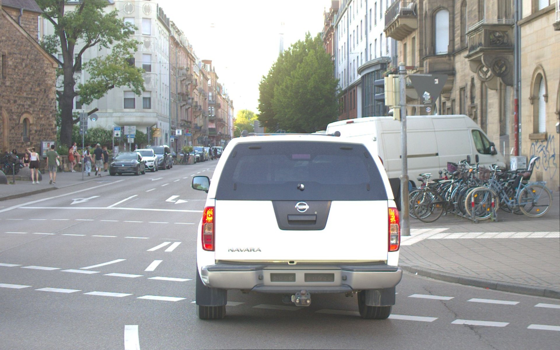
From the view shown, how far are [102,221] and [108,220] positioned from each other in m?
0.15

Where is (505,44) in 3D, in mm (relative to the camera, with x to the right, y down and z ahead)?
(7699, -4251, 33781)

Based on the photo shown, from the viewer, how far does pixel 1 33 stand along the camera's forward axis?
2236 inches

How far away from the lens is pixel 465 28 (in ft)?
143

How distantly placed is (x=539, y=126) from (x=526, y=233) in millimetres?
14465

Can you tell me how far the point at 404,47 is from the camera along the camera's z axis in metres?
63.1

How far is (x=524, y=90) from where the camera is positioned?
109 feet

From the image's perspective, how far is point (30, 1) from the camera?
66.1 m

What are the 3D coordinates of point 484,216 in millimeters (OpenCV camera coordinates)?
(4325, 934, 20989)

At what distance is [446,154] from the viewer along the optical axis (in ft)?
87.3

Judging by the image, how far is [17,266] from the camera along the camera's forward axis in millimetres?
13859

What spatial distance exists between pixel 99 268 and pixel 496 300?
222 inches

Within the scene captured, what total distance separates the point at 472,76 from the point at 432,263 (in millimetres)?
29030

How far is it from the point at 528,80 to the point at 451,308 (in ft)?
77.8

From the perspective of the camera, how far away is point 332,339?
28.1ft

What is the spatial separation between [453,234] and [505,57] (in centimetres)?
1693

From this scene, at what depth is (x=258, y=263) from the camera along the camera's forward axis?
27.2 feet

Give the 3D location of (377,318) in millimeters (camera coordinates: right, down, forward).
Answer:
(918, 1353, 9239)

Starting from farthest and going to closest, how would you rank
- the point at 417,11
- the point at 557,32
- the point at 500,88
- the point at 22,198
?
the point at 417,11, the point at 500,88, the point at 22,198, the point at 557,32

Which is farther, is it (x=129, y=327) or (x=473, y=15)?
(x=473, y=15)

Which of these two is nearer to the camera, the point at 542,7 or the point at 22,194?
the point at 542,7

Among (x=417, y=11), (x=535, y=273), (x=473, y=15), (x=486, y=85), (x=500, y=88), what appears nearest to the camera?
(x=535, y=273)

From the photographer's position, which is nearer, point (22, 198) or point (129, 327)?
point (129, 327)
